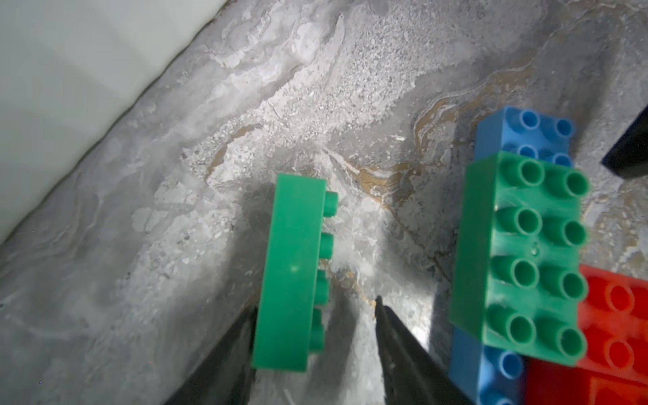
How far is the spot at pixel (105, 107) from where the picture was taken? 0.10 meters
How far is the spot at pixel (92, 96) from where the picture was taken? 0.09 meters
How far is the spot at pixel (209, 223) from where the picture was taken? 0.11 meters
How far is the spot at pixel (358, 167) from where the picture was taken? 0.12 meters
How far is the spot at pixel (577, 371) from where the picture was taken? 0.08 meters
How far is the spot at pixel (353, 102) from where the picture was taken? 0.12 meters
